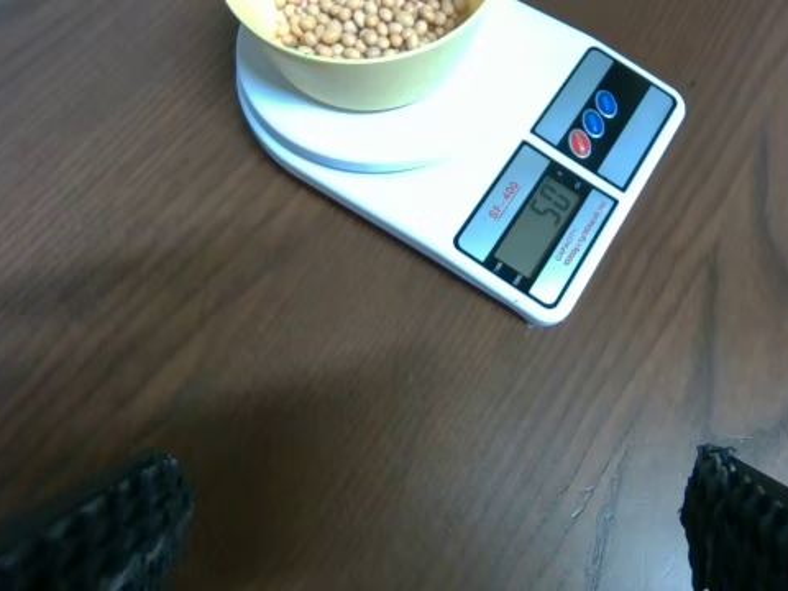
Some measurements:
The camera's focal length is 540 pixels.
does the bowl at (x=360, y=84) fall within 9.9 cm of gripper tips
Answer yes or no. No
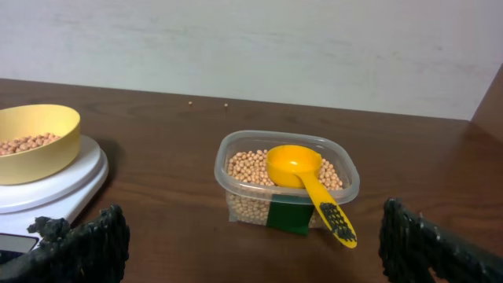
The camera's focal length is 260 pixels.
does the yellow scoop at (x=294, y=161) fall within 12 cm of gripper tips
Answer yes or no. No
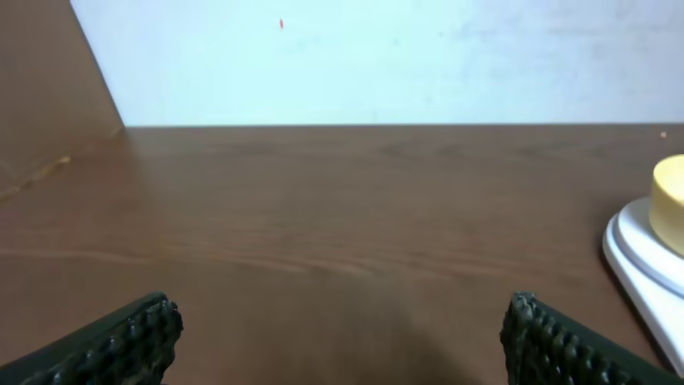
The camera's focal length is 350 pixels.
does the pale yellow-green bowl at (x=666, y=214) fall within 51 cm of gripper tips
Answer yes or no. Yes
